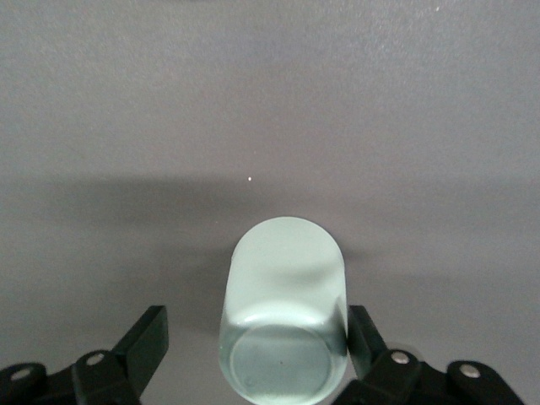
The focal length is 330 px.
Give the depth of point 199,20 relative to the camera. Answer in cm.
17.9cm
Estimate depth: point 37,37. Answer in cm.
18.4cm
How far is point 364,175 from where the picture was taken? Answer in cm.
19.9cm
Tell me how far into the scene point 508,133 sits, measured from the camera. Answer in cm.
19.0cm
